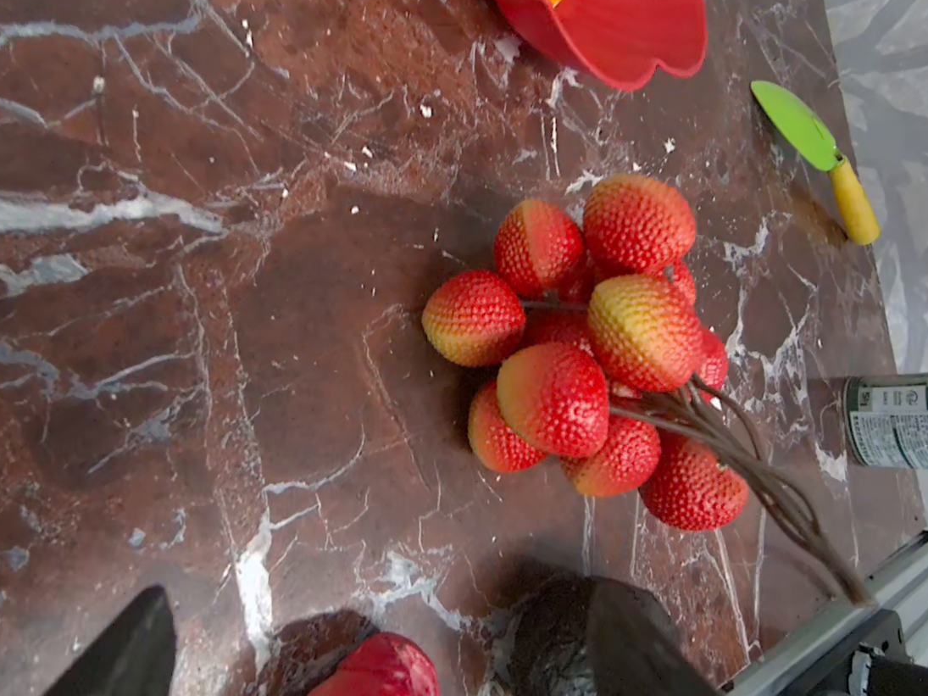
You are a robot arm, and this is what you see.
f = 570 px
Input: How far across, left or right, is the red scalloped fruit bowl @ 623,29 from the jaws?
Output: My estimate is 15.0 centimetres right.
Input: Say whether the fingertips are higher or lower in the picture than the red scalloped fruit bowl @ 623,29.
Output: In the picture, the fingertips appear lower than the red scalloped fruit bowl @ 623,29.
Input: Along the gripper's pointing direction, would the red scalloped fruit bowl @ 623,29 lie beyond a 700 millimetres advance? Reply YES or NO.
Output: NO
